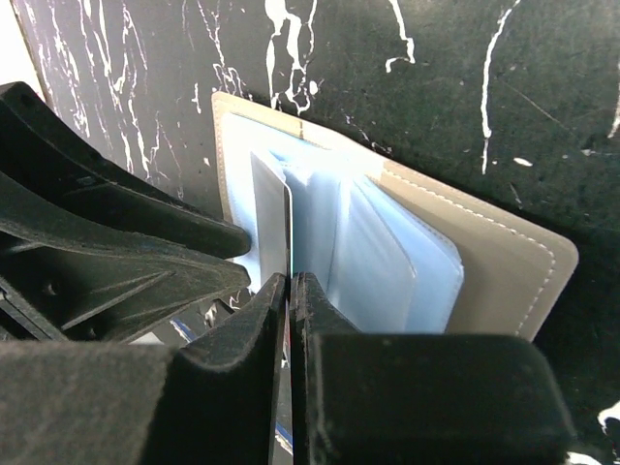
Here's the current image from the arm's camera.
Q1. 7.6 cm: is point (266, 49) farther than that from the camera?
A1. yes

